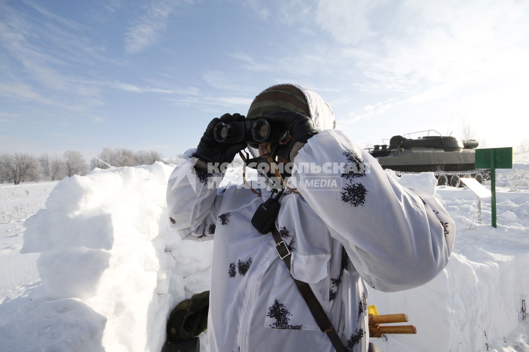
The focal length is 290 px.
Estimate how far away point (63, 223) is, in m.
0.84
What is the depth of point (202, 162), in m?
0.71
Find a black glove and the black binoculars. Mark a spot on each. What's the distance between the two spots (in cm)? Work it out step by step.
Black glove: pixel (294, 130), depth: about 57.5 cm
Black binoculars: pixel (250, 132), depth: about 67.0 cm
Offset across the image: about 9.5 cm
Depth offset = 67.0 - 57.5 = 9.5 cm
Distance = sqrt(offset across the image^2 + depth offset^2) = sqrt(9.5^2 + 9.5^2) = 13.4 cm
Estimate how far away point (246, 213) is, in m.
0.69
